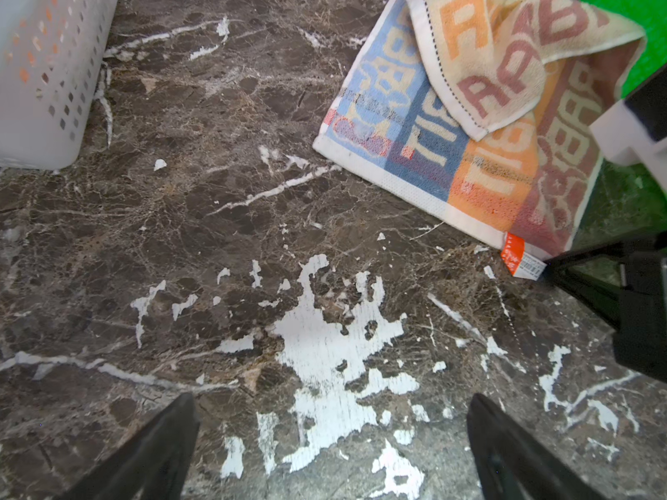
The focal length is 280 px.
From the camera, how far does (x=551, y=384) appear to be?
0.224 metres

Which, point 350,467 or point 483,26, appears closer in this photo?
point 350,467

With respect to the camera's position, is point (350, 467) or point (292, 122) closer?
point (350, 467)

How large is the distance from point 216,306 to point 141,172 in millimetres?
120

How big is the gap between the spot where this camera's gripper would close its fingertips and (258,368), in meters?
0.123

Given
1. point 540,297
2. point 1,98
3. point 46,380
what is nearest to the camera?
point 1,98

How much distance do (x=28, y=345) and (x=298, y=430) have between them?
193 millimetres

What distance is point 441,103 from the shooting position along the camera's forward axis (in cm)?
26.9

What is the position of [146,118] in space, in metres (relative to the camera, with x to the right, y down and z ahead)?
(-0.159, -0.104, 0.235)

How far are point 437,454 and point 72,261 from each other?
297 millimetres

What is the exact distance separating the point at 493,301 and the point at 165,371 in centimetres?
25.5

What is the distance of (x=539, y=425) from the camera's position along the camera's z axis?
216mm

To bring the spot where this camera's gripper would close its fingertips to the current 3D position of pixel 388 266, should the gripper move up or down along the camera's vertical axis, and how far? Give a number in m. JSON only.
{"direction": "up", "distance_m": 0.038}

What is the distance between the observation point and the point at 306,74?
0.864 feet

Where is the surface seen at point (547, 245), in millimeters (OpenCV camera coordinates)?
(188, -4, 250)

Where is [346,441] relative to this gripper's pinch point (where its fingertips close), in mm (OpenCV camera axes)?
(11, 75, 104)

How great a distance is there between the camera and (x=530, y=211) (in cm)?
25.4

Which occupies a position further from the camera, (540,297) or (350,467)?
(540,297)

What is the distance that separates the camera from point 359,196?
24.1 cm

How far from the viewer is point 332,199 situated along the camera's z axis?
23.8cm

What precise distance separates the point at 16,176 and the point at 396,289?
1.008 ft

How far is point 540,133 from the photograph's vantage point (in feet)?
0.911

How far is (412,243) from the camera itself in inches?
9.34

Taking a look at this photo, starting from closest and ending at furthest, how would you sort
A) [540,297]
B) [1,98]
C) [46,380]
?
[1,98], [46,380], [540,297]

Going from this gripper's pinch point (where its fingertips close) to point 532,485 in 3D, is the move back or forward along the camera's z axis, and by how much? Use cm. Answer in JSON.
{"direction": "back", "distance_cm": 2.9}

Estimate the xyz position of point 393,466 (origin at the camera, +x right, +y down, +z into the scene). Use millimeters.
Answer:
(42, 142, 198)

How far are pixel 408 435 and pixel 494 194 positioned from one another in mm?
200
